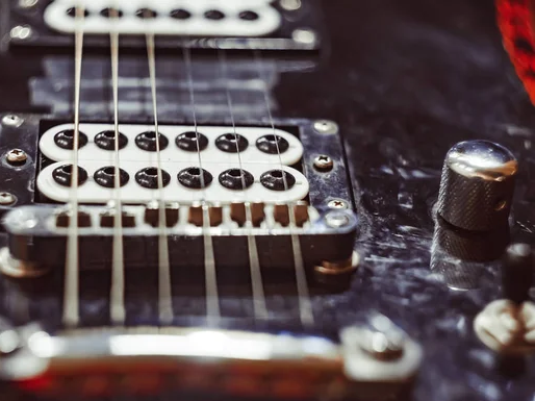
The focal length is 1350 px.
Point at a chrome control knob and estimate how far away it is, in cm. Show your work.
Location: (477, 185)
Edge pixels: (467, 229), (486, 141)
Size in pixels = sqrt((486 - 467)**2 + (229 - 141)**2) = 90 px
True size ~ 2.1 cm
Distance from the camera = focal length * true size / size in pixels = 1350 * 2.1 / 90 = 31.5 cm
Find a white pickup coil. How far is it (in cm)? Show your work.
Location: (176, 165)
Edge pixels: (45, 167), (305, 177)
Size in pixels = sqrt((305 - 45)**2 + (177 - 167)**2) = 260 px
True size ~ 6.4 cm
Distance from the camera = focal length * true size / size in pixels = 1350 * 6.4 / 260 = 33.2 cm
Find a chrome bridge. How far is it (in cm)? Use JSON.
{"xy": [188, 360], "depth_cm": 26.8}
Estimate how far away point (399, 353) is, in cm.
27.4
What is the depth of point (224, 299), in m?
0.298
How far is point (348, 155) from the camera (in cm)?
35.3
